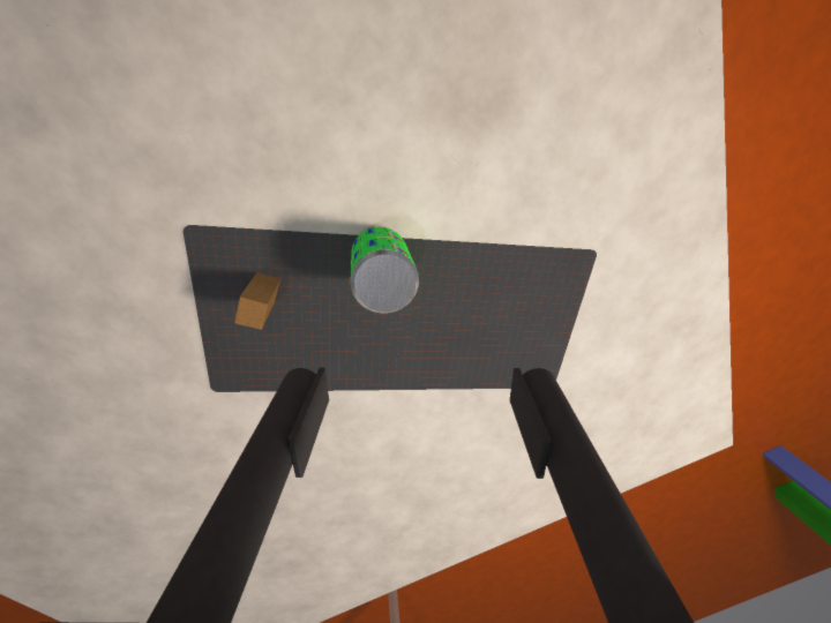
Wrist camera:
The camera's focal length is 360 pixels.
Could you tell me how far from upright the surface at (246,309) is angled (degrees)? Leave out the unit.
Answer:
90
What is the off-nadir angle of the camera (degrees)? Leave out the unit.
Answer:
28
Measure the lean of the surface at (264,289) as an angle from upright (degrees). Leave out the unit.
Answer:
0
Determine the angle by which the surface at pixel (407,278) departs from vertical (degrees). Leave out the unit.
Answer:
90
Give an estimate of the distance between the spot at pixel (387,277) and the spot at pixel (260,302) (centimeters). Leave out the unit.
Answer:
15
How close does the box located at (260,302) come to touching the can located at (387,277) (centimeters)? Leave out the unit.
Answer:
10
